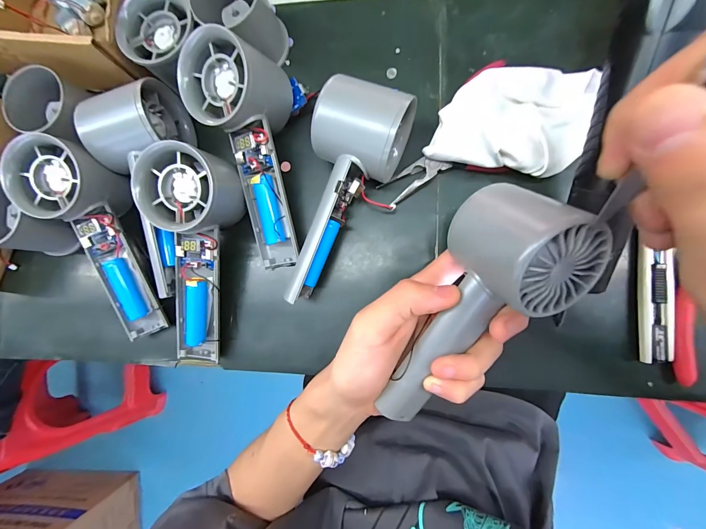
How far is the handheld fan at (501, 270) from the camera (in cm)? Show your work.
Edge pixels: (510, 183), (410, 420)
Physical size ~ 15.7 cm
Size in pixels = sqrt((510 - 410)**2 + (420 - 183)**2) = 257 px
Focal length ~ 300 px
Distance = focal length * physical size / size in pixels = 300 * 15.7 / 257 = 18.3 cm
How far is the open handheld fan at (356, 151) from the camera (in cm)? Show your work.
Edge pixels: (357, 78), (293, 303)
Physical size ~ 16.2 cm
Size in pixels = sqrt((357 - 293)**2 + (303 - 78)**2) = 234 px
Distance = focal length * physical size / size in pixels = 300 * 16.2 / 234 = 20.8 cm
